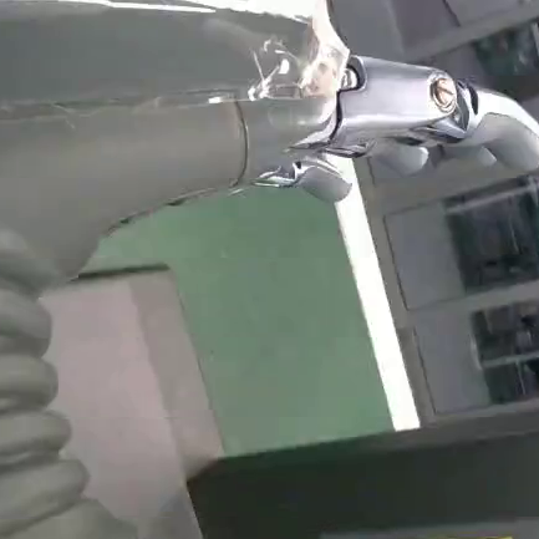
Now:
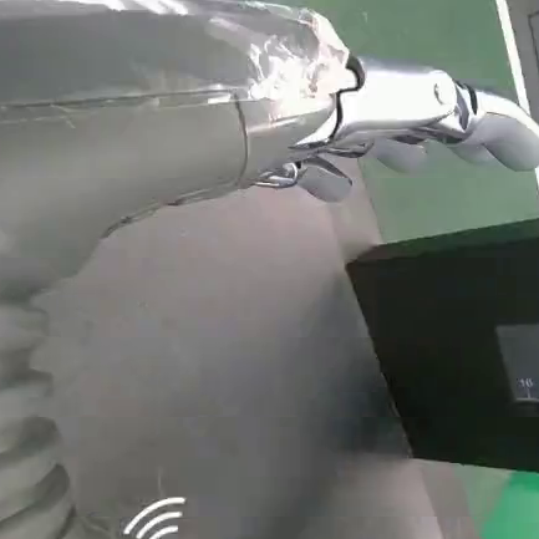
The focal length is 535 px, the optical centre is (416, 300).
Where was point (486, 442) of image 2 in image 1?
out of view
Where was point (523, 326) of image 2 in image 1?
[343, 533]
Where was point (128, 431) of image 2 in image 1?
out of view
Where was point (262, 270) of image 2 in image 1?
[98, 495]
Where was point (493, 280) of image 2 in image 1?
[316, 494]
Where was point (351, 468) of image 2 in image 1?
out of view
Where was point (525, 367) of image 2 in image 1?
out of view
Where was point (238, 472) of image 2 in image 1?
out of view
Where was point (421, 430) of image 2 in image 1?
out of view
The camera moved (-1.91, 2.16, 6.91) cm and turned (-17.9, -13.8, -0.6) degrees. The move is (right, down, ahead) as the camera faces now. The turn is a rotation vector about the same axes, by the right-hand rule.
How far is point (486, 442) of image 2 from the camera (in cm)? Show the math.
Match in image 1: out of view, so can't triangulate
Depth ~ 32.1 cm
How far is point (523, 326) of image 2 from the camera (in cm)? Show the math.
Match in image 1: (343, 533)
Lens distortion: small
With the camera's turn undone = (343, 533) rotated by (17.9, 13.8, 0.6) degrees = (473, 352)
Disparity in x = 473 - 523 = -50 px
Pixels from centre = 473 - 416 = 57 px
Depth = (focal length * move right - pixels from centre * move ahead) / disparity = (535 * (-1.91) - 57 * 6.91) / (-50) = (-1021.85 - 393.87) / (-50) = -1415.72 / (-50) = 28.3 cm
